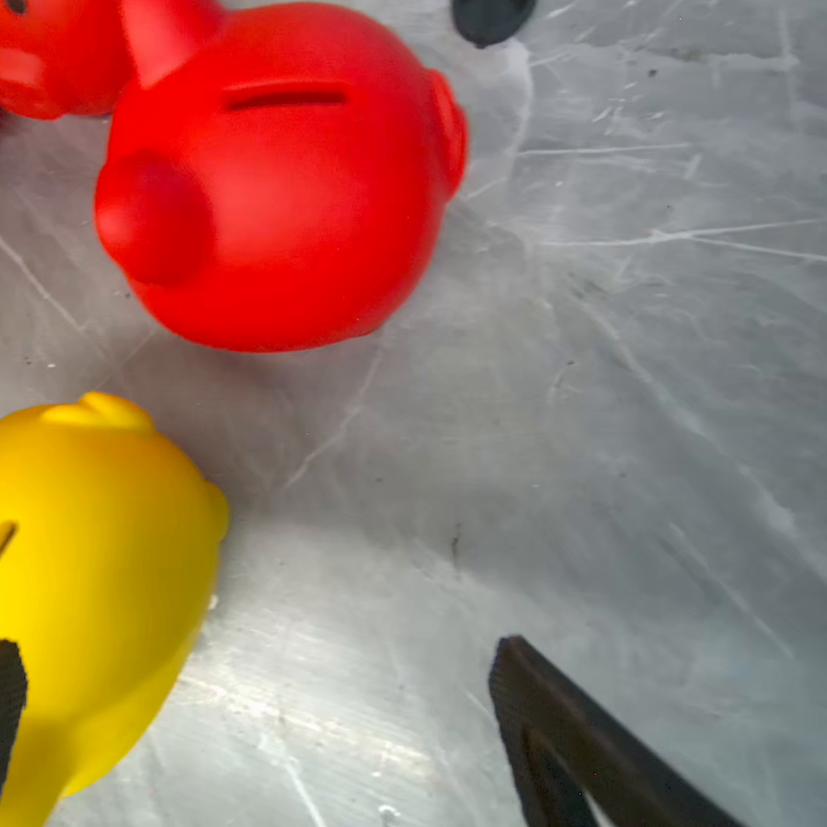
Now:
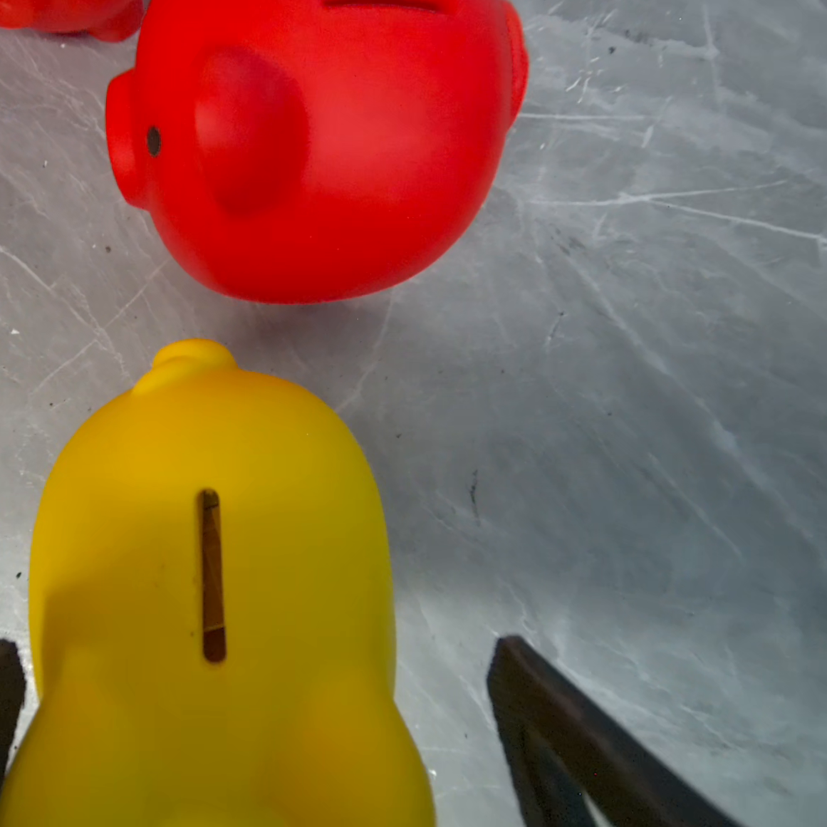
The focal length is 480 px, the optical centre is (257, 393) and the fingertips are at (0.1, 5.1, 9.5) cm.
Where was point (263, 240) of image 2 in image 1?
[199, 305]
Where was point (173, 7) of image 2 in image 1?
[123, 117]
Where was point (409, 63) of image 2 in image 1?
[309, 152]
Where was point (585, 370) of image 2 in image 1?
[594, 425]
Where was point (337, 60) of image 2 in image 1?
[233, 158]
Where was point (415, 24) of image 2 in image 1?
[314, 117]
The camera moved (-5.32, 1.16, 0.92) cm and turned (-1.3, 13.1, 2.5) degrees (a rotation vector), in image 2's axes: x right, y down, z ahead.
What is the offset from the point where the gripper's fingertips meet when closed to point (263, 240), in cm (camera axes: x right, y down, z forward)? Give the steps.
Match in image 1: (199, 305)
Lens distortion: small
Corrected for the turn = (199, 305) rotated by (1.3, -13.1, -2.5) degrees = (77, 294)
Parallax in x = 77 - 263 = -186 px
Pixels from centre = 77 - 257 = -180 px
Depth = (focal length × move right - pixels from centre × move ahead) / parallax = (480 × (-5.32) - (-180) × 0.92) / (-186) = (-2553.6 - (-165.6)) / (-186) = -2388 / (-186) = 12.8 cm
Right of the camera ≈ 0.2 cm
Down from the camera ≈ -3.8 cm
From the fingertips = (right, down, depth) - fingertips = (0.2, -3.8, 12.8) - (0.1, 5.1, 9.5) = (0.1, -8.9, 3.3) cm
Is that point where the fingertips would close? no
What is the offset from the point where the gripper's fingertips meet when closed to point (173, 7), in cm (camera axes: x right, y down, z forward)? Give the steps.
Match in image 1: (123, 117)
Lens distortion: small
Corrected for the turn = (123, 117) rotated by (1.3, -13.1, -2.5) degrees = (-23, 82)
Parallax in x = -23 - 173 = -196 px
Pixels from centre = -23 - 257 = -280 px
Depth = (focal length × move right - pixels from centre × move ahead) / parallax = (480 × (-5.32) - (-280) × 0.92) / (-196) = (-2553.6 - (-257.6)) / (-196) = -2296 / (-196) = 11.7 cm
Right of the camera ≈ -2.0 cm
Down from the camera ≈ -8.8 cm
From the fingertips = (right, down, depth) - fingertips = (-2.0, -8.8, 11.7) - (0.1, 5.1, 9.5) = (-2.1, -13.9, 2.2) cm
Is that point where the fingertips would close? no
